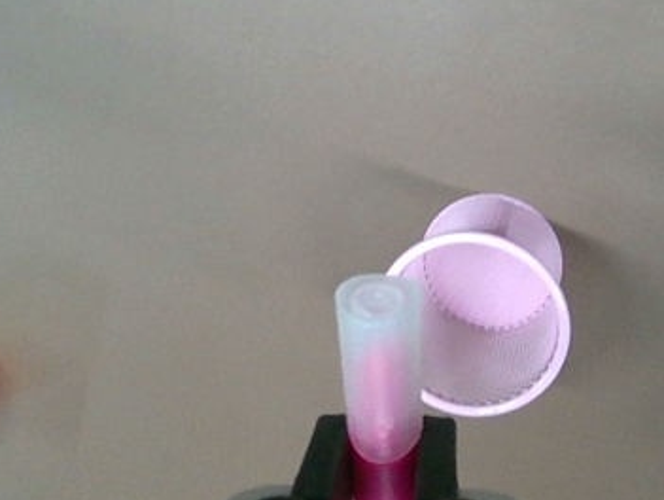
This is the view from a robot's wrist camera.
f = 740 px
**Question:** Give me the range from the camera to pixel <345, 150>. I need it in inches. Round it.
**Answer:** Maybe 17 inches.

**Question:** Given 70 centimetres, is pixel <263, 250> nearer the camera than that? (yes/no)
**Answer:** Yes.

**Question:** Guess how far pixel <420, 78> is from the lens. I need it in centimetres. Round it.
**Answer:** The camera is 40 centimetres from pixel <420, 78>.

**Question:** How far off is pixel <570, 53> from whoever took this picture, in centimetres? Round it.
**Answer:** 37 centimetres from the camera.

